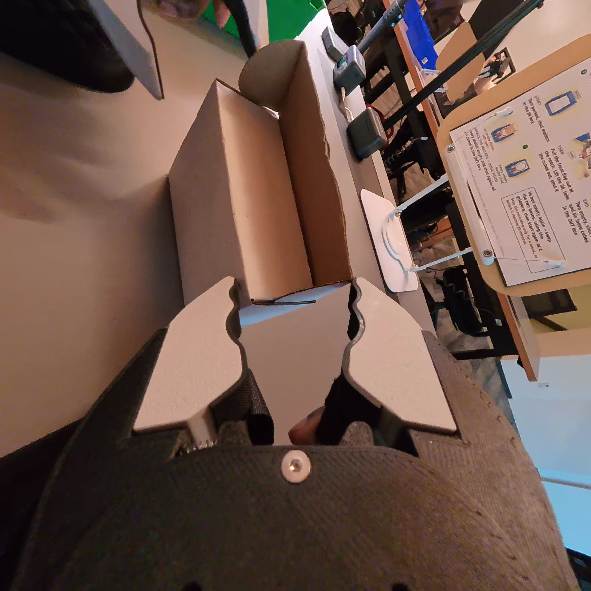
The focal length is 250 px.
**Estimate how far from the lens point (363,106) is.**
Roughly 671 mm.

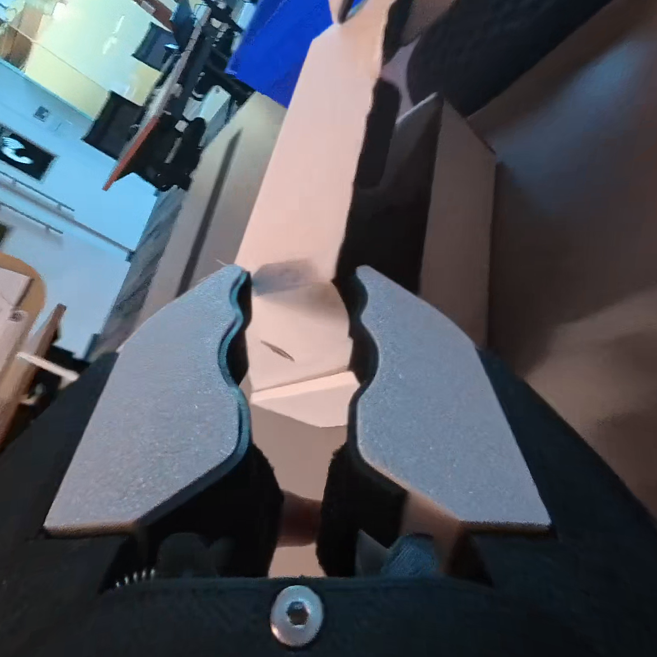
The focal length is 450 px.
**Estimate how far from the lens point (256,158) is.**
Roughly 619 mm.

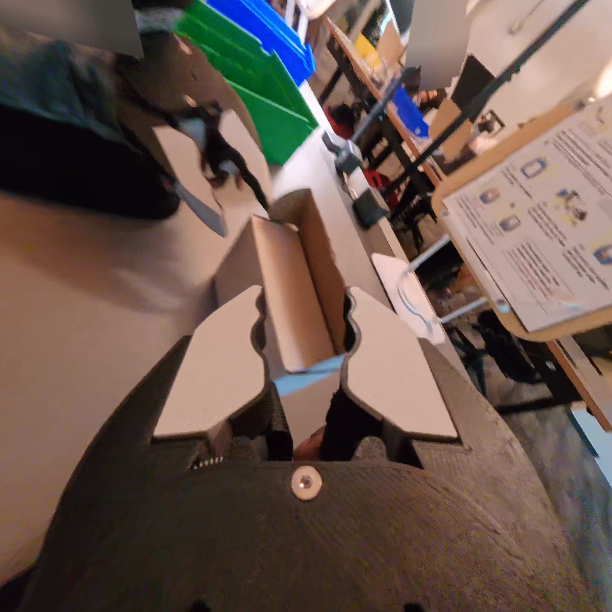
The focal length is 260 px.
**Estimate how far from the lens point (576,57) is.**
Roughly 3265 mm.

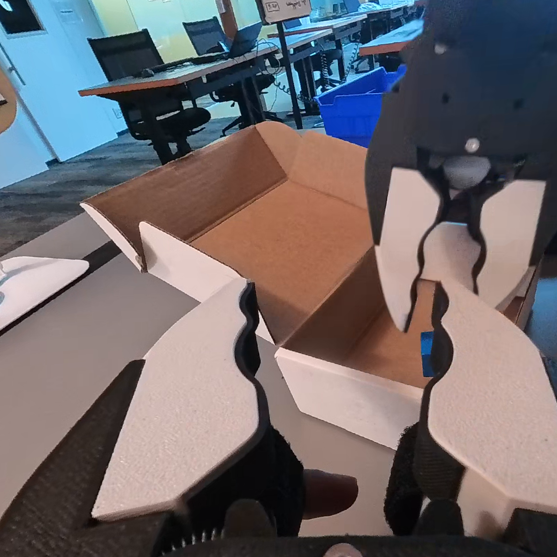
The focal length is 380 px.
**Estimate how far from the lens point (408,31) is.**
Roughly 1863 mm.

